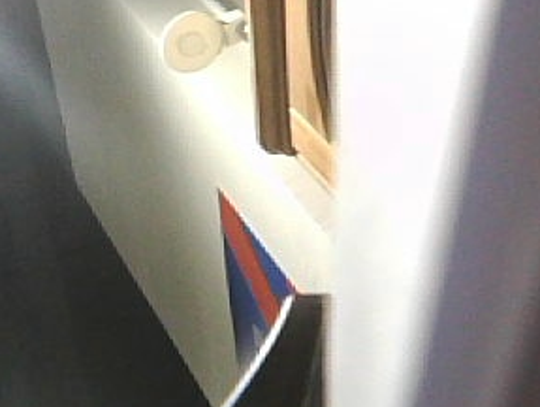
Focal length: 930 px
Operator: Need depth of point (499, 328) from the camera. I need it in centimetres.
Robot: That's 7.5 cm.
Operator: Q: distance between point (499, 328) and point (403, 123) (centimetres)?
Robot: About 2.2 cm apart.
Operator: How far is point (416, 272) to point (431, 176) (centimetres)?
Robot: About 0.9 cm apart.
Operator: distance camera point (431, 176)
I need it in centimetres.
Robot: Estimated at 6.3 cm.
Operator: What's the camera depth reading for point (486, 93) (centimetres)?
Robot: 5.8 cm, roughly.
